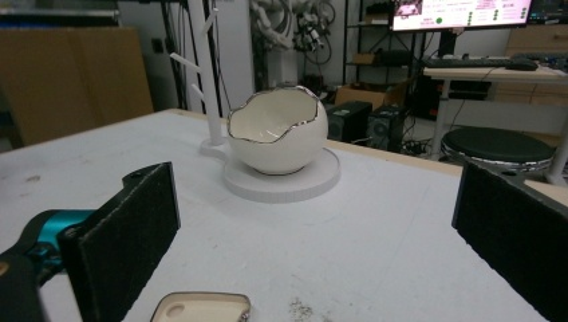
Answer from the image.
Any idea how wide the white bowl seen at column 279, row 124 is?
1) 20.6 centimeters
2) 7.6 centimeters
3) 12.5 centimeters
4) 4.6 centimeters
3) 12.5 centimeters
